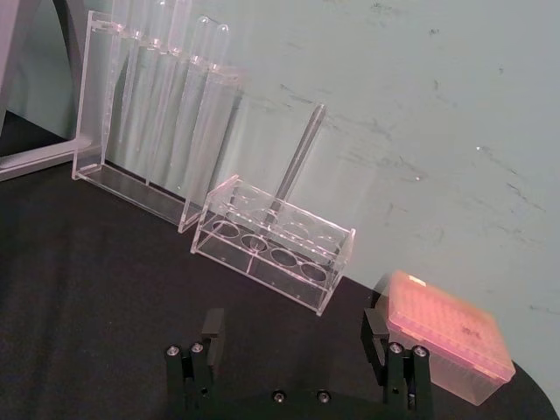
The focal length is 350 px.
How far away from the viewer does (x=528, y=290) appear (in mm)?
378

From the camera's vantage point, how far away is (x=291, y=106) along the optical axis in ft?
1.26

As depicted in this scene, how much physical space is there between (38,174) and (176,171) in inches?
6.14

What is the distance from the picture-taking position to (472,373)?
1.032 ft

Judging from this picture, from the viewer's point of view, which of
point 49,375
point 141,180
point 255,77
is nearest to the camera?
point 49,375

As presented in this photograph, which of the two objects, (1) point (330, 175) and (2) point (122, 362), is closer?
(2) point (122, 362)

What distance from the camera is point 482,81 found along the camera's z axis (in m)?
0.32

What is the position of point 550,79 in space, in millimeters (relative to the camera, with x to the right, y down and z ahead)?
(244, -117, 306)

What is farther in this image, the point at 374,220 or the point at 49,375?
the point at 374,220

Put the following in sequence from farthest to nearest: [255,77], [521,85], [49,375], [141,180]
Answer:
[141,180]
[255,77]
[521,85]
[49,375]

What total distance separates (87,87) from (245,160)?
0.19 metres

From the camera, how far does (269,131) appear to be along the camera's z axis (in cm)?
40.1

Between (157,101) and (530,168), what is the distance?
0.42 meters

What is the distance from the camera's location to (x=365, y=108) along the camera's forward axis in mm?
360

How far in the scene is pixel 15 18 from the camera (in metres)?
0.31

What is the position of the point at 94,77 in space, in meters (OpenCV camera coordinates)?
(-0.199, -0.144, 0.370)

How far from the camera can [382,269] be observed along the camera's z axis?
421 millimetres

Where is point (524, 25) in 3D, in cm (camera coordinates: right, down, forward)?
(21.5, -16.1, 29.8)

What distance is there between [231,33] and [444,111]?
239 millimetres

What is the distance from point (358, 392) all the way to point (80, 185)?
14.63 inches

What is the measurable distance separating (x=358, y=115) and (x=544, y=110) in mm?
169

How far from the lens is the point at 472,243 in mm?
378

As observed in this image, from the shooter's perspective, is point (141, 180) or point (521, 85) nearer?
point (521, 85)
